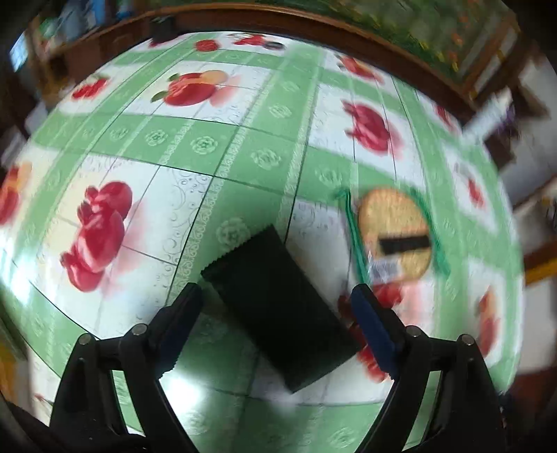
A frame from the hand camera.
far object the dark green flat snack packet at <279, 307> vs the point at <254, 193>:
The point at <254, 193>.
far object the point at <126, 194> vs the point at <234, 385>:
The point at <126, 194>.
far object the point at <452, 249> vs the round cracker pack at <395, 233>:
The point at <452, 249>.
far object the point at <130, 117> vs the point at <399, 301>:
The point at <130, 117>.
Distance (the dark green flat snack packet at <279, 307>, the round cracker pack at <395, 233>):
9.3 cm.
the point at <340, 180> distance from lens:
16.4 cm.
the point at <234, 385> distance from the point at <126, 194>:
14.8 cm.
